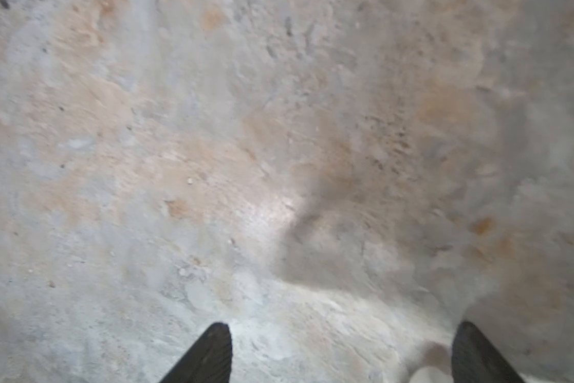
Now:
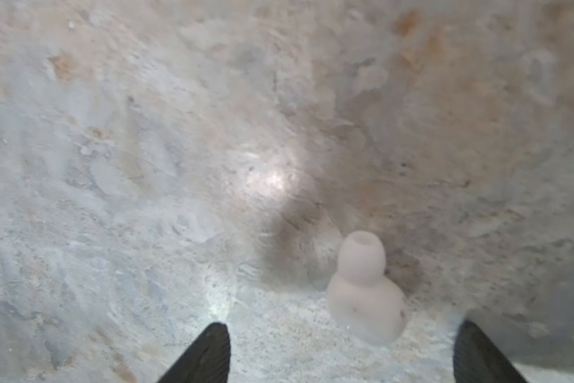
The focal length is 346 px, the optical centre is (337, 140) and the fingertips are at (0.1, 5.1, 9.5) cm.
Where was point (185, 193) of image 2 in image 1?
[268, 319]
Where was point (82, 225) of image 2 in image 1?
[169, 329]
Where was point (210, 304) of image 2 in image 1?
out of view
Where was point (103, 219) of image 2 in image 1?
[189, 327]
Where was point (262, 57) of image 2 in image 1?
[354, 230]
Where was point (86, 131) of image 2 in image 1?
[187, 258]
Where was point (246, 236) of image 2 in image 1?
[320, 361]
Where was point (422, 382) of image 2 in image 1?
out of view
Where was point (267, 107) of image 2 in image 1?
[353, 266]
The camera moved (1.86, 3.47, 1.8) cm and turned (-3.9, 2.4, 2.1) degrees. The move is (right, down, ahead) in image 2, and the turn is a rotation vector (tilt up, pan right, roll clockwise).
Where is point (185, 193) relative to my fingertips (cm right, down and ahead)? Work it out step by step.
In image 1: (268, 319)
Lens distortion: small, but non-square pixels can throw off triangulation
Depth by eye ≈ 10.2 cm
Right of the camera = (x - centre x) * depth / focal length = (185 - 337) * 10.2 / 346 = -4.5 cm
Down from the camera = (y - centre y) * depth / focal length = (193 - 140) * 10.2 / 346 = 1.6 cm
Offset = (right, down, depth) - fingertips = (-4.5, 1.6, 10.2) - (0.1, 5.1, 9.5) = (-4.6, -3.5, 0.7) cm
Between the fingers? no
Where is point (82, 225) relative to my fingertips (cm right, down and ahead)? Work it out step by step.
In image 1: (169, 329)
Lens distortion: small, but non-square pixels can throw off triangulation
Depth by eye ≈ 11.9 cm
Right of the camera ≈ -8.7 cm
Down from the camera ≈ 2.7 cm
Offset = (right, down, depth) - fingertips = (-8.7, 2.7, 11.9) - (0.1, 5.1, 9.5) = (-8.8, -2.4, 2.4) cm
Between the fingers? no
